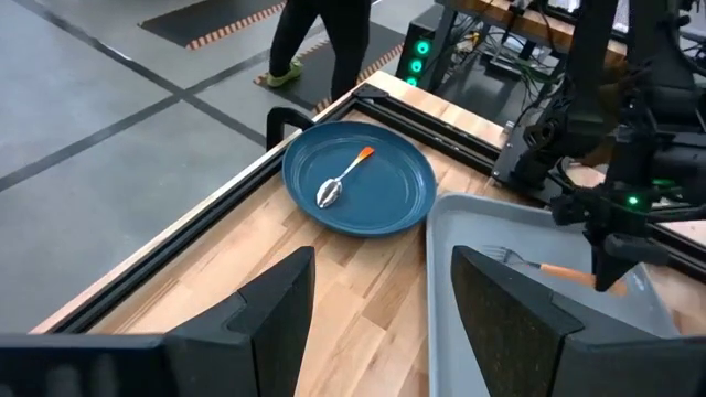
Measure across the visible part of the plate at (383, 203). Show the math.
Real size ≈ 24.6 cm
Edges: (284, 179), (435, 179)
Size in pixels = 435 − 284 = 151 px
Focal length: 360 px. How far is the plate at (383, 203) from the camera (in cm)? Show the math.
Depth = focal length × real size / size in pixels = 360 × 24.6 / 151 = 58.6 cm
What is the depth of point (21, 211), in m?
1.459
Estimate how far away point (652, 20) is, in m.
0.426
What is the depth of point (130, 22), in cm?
257.6
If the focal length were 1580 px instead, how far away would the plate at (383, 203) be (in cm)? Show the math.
Depth = focal length × real size / size in pixels = 1580 × 24.6 / 151 = 257.4 cm
